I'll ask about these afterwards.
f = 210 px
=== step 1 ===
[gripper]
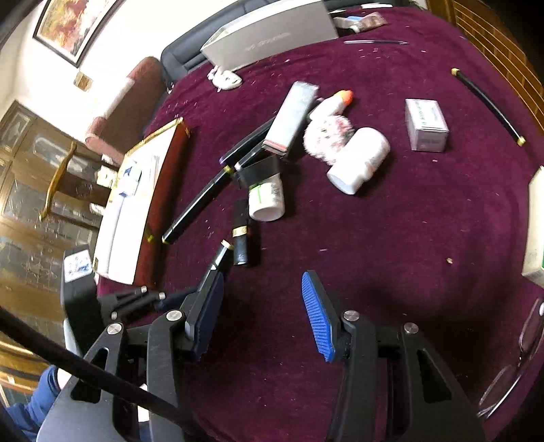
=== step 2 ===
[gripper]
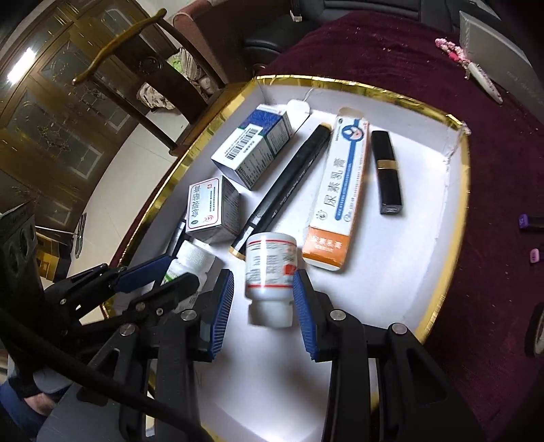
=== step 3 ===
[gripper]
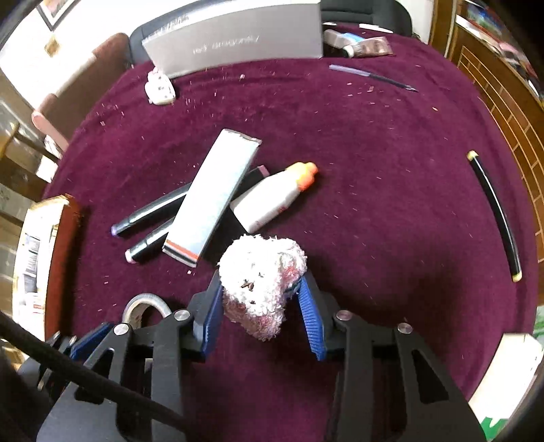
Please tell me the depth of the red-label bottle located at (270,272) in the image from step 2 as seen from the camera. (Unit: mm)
126 millimetres
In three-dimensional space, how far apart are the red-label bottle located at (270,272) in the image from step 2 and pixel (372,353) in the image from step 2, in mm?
78 millimetres
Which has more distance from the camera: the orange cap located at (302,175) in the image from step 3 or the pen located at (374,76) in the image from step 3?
the pen
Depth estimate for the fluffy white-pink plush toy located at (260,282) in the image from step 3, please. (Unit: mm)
99 millimetres
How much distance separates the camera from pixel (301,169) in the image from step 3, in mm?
149 millimetres
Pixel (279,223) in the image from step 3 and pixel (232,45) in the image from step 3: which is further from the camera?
pixel (232,45) in the image from step 3
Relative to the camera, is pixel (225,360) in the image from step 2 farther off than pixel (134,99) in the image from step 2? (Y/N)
N
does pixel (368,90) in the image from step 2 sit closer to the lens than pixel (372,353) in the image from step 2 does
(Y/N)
N
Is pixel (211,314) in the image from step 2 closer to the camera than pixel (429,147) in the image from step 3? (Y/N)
Y
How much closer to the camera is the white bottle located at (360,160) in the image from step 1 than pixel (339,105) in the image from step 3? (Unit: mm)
31 millimetres
